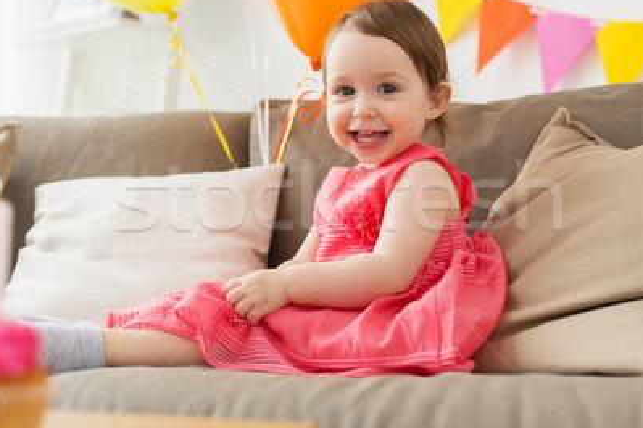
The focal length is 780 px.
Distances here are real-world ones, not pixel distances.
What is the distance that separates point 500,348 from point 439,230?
0.68 ft

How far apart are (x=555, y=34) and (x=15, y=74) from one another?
1863 mm

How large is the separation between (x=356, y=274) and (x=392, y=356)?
152mm

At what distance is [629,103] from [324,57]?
1.82 ft

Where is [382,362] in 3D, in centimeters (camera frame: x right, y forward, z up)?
(8, 105, -20)

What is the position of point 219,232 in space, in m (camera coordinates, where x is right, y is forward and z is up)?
(-0.19, 1.48, -0.03)

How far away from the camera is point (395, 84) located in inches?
50.5

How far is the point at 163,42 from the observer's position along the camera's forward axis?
270 centimetres

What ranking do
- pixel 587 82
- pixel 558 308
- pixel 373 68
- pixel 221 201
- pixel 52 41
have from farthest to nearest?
pixel 52 41
pixel 587 82
pixel 221 201
pixel 373 68
pixel 558 308

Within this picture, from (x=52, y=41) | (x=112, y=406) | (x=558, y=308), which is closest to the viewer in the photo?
(x=112, y=406)

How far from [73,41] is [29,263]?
137 cm

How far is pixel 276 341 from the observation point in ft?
3.76

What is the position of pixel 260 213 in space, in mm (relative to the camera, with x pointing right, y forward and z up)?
(-118, 1504, 2)

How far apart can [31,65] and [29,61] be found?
12 millimetres

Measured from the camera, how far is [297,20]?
1490mm

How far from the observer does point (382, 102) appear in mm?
1275

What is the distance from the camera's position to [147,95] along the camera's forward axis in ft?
9.18

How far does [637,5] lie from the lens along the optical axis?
6.14 feet

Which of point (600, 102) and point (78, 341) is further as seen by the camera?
point (600, 102)

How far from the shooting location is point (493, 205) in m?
1.35

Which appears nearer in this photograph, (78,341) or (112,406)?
(112,406)

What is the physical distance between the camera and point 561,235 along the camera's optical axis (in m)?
1.12

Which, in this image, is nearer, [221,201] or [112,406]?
[112,406]
